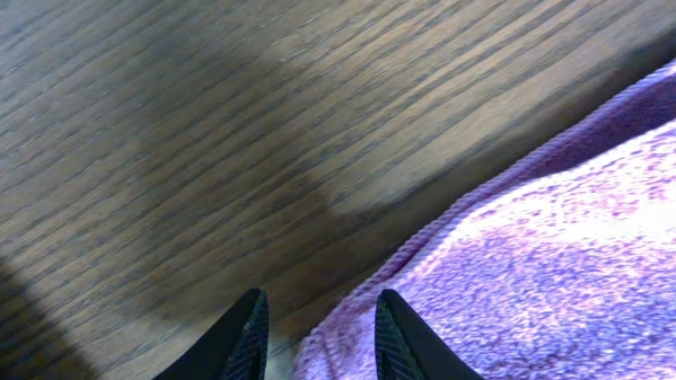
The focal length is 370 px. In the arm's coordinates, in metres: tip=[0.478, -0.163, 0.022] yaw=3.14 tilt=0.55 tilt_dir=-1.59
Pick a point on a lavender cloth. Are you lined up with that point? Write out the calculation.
Lavender cloth: at (534, 274)
Going straight down, the gripper lands at: (313, 285)
Gap right in the image ~ 0.072 m
Gap up in the image ~ 0.005 m
Image right, in the arm's axes = (cos(yaw), sin(yaw)) = (cos(3.14), sin(3.14)) = (-1.000, 0.002)
Image up, in the arm's axes = (-sin(yaw), cos(yaw)) = (-0.002, -1.000)
Move = gap right * image right + gap up * image up = 0.072 * (-1.000, 0.002) + 0.005 * (-0.002, -1.000) = (-0.072, -0.005) m
New position = tip + move = (0.478, -0.163) + (-0.072, -0.005) = (0.406, -0.168) m
Length of the move = sqrt((-0.072)**2 + (-0.005)**2) = 0.072 m
Lined up (within 0.02 m)? 0.072 >= 0.02, so no
